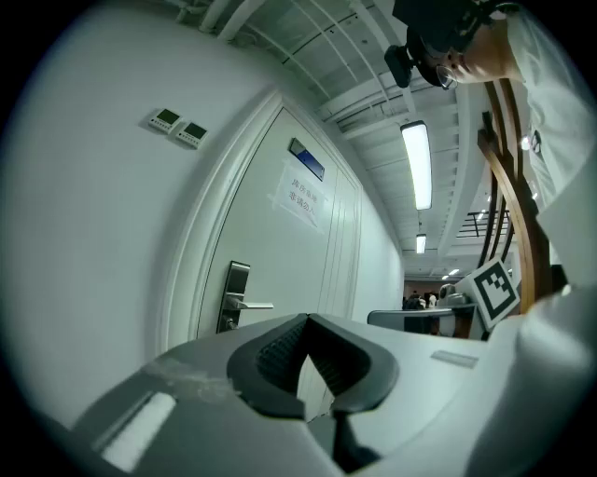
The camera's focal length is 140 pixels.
The lock plate near (235, 293) appears at a camera distance of 42.7 cm.
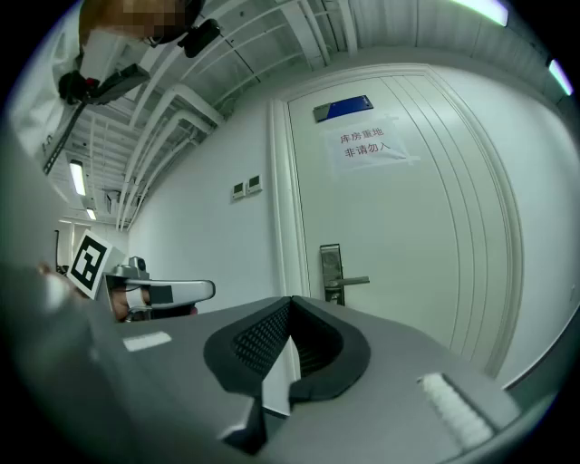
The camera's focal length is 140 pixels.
The lever handle near (353, 281) appears at a camera distance of 39.2 cm.
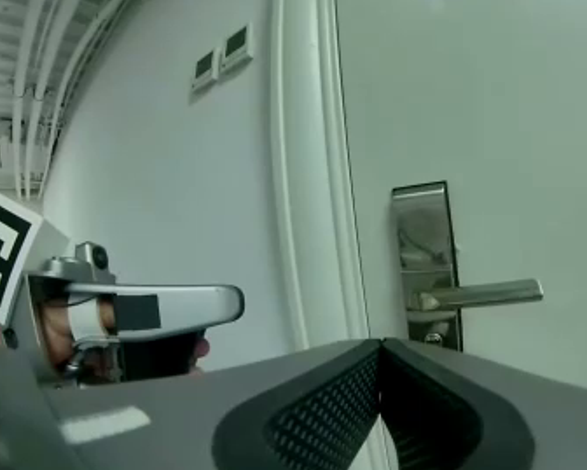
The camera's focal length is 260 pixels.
The spot at (287, 128) appears at a camera distance of 38.0 cm.
